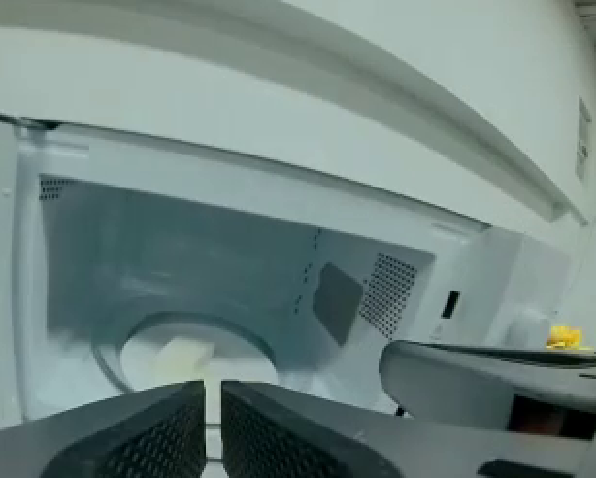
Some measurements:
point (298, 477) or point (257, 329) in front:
Point (298, 477).
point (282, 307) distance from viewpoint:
47.3 cm.
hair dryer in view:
No.
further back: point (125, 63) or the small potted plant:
Not in view.
